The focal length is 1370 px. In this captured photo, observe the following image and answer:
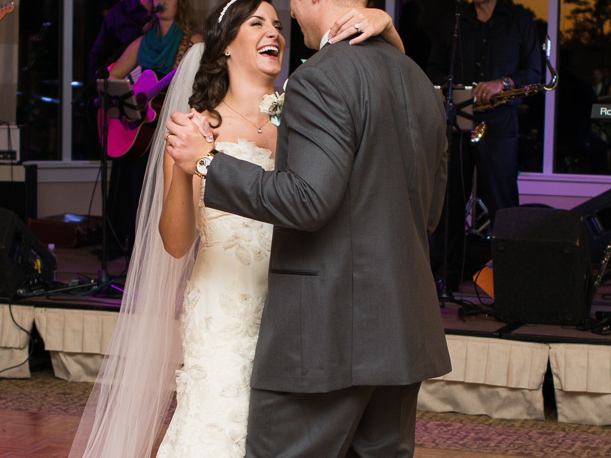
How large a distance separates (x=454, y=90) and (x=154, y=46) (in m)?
1.47

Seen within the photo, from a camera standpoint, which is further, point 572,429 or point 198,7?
point 198,7

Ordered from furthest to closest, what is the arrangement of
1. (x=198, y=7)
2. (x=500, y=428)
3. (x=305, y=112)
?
(x=198, y=7)
(x=500, y=428)
(x=305, y=112)

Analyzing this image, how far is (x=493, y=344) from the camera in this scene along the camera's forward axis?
5.71 m

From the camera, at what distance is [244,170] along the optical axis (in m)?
2.72

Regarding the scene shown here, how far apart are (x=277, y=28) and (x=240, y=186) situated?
51 centimetres

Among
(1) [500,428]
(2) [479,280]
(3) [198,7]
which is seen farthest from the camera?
(3) [198,7]

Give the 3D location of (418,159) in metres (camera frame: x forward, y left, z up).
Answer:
(2.84, -0.23, 0.14)

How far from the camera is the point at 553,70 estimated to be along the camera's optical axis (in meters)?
6.26

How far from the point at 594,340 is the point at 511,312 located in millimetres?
411

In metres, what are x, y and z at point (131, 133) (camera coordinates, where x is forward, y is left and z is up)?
(6.70, 0.86, 0.47)

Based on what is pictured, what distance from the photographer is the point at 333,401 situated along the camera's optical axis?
2.79m

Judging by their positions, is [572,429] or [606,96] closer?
[572,429]

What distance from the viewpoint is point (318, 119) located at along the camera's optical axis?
268cm

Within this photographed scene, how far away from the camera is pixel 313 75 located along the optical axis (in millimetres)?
2691

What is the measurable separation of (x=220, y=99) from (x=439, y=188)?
525 millimetres

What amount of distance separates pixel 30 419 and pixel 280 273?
3028mm

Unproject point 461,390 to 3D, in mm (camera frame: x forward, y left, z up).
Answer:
(5831, -647, -679)

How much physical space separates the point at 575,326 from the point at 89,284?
7.37ft

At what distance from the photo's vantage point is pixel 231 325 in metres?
2.97

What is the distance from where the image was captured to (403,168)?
2.80 meters

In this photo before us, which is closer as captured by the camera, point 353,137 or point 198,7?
point 353,137

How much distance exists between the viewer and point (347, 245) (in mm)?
2745
